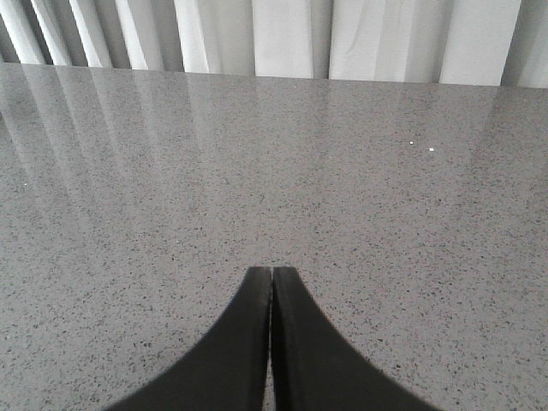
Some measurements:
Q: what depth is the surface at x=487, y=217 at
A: Approximately 44.7 cm
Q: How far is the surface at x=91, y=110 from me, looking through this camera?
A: Approximately 67.5 cm
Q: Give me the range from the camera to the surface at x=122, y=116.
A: Approximately 65.2 cm
